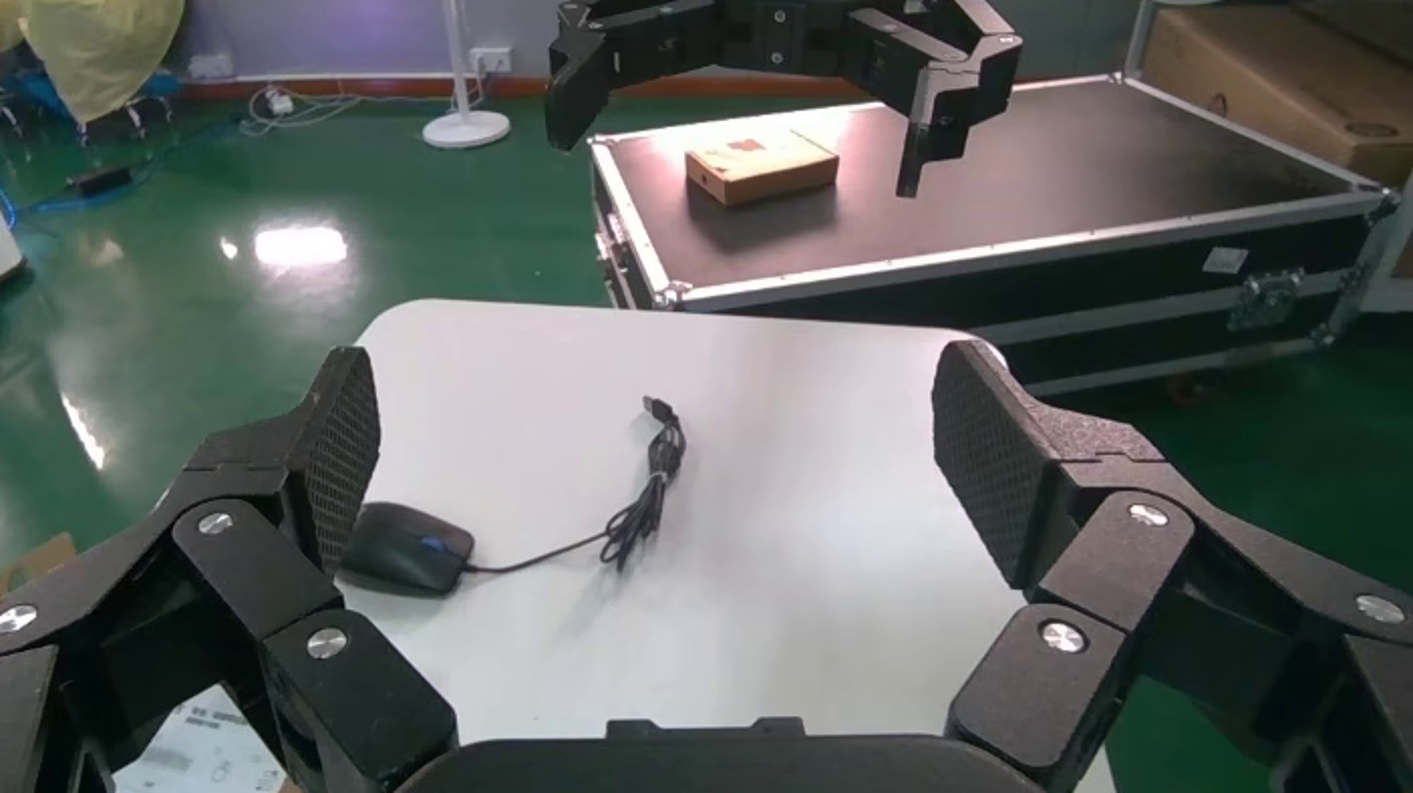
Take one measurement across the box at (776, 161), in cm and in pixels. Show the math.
Actual size ~ 25.8 cm
Endpoints: (692, 180), (826, 150)
Size in pixels = sqrt((826 - 692)**2 + (180 - 150)**2) = 137 px
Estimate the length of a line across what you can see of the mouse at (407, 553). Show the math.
Actual size ~ 5.5 cm
Endpoints: (395, 593), (421, 512)
Size in pixels = sqrt((421 - 395)**2 + (593 - 512)**2) = 85 px
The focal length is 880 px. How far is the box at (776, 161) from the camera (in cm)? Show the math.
Depth = focal length * actual size / size in pixels = 880 * 25.8 / 137 = 165.7 cm
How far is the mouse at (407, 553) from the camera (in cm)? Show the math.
Depth = focal length * actual size / size in pixels = 880 * 5.5 / 85 = 56.9 cm
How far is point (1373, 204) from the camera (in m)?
1.489
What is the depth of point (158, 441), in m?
2.002
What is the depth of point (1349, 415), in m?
1.861
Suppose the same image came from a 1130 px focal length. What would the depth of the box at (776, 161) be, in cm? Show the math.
Depth = focal length * actual size / size in pixels = 1130 * 25.8 / 137 = 212.8 cm
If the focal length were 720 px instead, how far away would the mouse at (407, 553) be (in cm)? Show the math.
Depth = focal length * actual size / size in pixels = 720 * 5.5 / 85 = 46.6 cm
